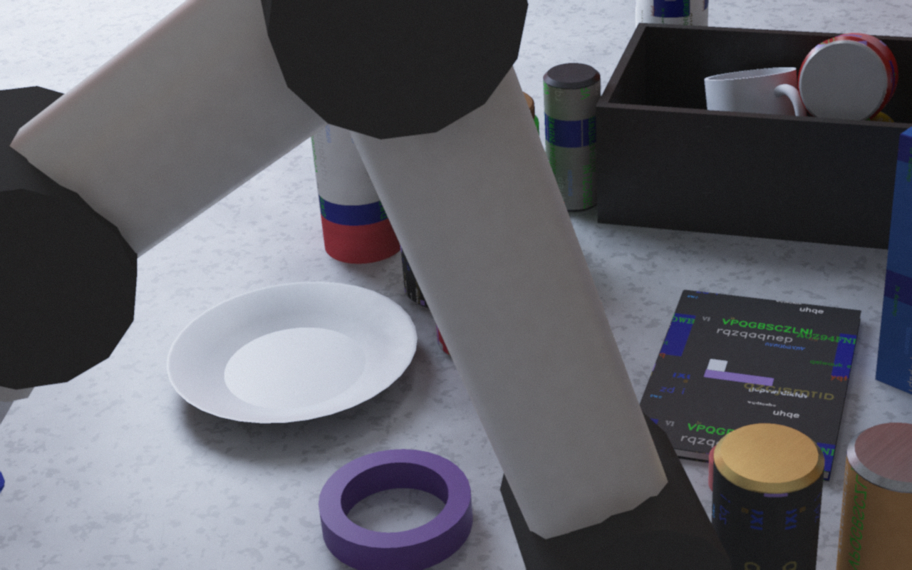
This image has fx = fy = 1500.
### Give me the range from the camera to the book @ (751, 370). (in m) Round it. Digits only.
1.2

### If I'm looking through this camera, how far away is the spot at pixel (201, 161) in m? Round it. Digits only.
0.6

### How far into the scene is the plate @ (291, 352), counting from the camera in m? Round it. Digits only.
1.2

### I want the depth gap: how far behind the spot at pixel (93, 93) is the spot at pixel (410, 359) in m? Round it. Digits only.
0.5

